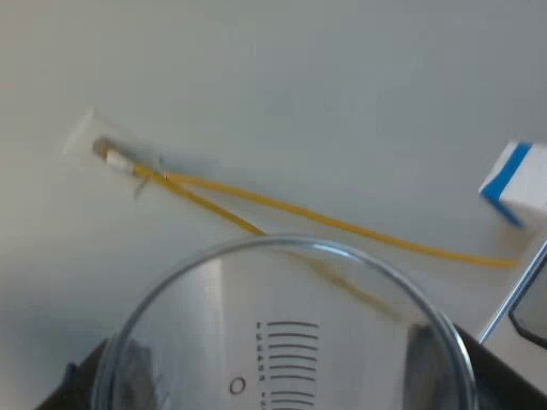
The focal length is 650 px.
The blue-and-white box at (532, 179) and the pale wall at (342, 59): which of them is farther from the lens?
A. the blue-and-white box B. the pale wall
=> B. the pale wall
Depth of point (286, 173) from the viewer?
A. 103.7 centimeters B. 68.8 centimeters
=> A. 103.7 centimeters
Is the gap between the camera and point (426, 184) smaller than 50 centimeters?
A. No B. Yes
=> A. No
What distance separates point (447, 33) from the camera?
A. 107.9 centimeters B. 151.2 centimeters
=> A. 107.9 centimeters
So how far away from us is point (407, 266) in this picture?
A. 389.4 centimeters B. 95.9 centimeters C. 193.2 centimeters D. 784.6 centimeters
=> B. 95.9 centimeters
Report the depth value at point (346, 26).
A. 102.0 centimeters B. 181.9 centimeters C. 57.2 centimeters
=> A. 102.0 centimeters
